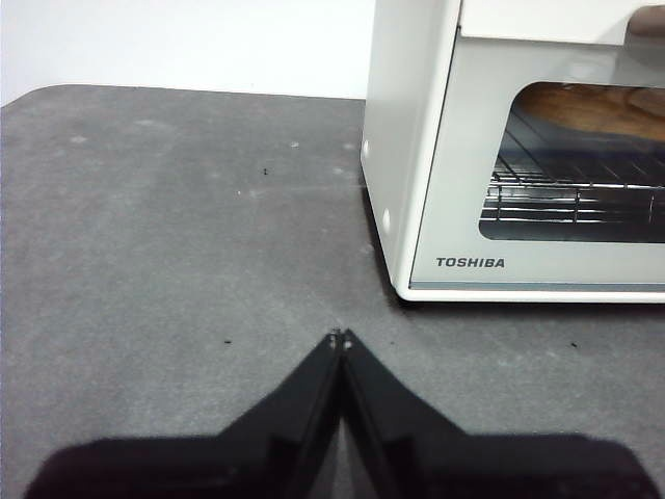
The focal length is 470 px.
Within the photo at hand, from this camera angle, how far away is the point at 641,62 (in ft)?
0.704

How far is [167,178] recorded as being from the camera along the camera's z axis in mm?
459

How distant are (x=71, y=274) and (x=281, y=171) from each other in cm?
22.7

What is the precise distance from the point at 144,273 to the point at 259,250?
3.27 inches

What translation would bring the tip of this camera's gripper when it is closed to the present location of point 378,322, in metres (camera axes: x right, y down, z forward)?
(0.024, 0.017, 0.181)

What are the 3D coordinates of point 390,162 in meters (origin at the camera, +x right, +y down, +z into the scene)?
(0.032, -0.056, 0.303)

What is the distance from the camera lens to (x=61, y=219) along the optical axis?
38.4 centimetres

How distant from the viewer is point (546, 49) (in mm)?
208

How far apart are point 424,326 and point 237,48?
0.546m

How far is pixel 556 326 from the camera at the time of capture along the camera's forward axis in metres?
0.313

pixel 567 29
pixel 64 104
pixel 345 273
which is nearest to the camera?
pixel 567 29

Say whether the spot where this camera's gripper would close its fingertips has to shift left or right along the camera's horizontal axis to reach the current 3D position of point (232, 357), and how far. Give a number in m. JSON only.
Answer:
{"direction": "left", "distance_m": 0.063}

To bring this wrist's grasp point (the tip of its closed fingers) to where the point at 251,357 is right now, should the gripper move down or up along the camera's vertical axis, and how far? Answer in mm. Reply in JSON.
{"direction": "down", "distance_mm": 33}

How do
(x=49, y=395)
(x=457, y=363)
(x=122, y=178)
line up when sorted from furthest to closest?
(x=122, y=178) → (x=457, y=363) → (x=49, y=395)

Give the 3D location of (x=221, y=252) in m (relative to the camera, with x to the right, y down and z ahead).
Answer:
(-0.090, 0.002, 0.360)

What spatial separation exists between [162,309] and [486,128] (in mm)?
221

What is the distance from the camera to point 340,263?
35.6 centimetres

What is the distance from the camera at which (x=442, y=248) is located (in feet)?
0.888

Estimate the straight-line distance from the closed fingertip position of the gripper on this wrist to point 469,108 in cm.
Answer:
15.1

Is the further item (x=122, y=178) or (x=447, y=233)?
(x=122, y=178)

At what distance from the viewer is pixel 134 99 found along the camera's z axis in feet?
2.156

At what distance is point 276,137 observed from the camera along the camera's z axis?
22.28 inches

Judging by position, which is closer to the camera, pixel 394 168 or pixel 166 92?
pixel 394 168

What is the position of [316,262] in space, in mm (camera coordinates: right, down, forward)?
(-18, 9, 355)

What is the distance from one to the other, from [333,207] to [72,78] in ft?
1.672

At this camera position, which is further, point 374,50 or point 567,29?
point 374,50

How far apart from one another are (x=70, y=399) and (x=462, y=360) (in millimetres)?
216
